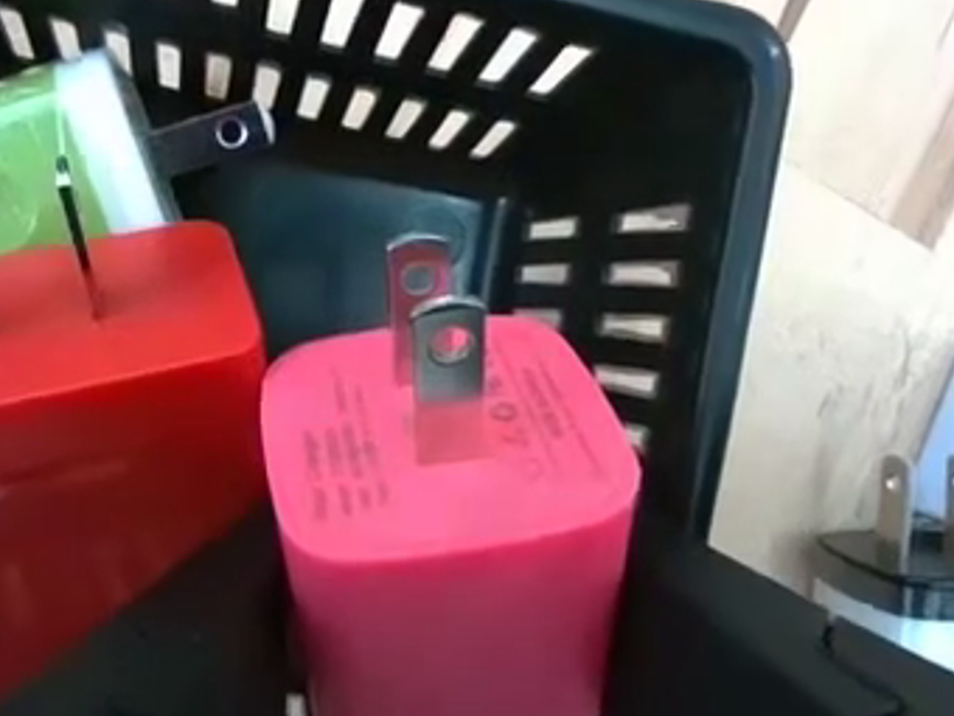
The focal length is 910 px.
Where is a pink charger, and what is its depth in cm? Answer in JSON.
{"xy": [447, 450], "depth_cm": 8.0}
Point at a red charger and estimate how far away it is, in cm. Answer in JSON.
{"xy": [35, 439], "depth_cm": 9.2}
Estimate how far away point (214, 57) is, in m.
0.12
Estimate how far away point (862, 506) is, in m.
0.17
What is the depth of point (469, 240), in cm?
15.1
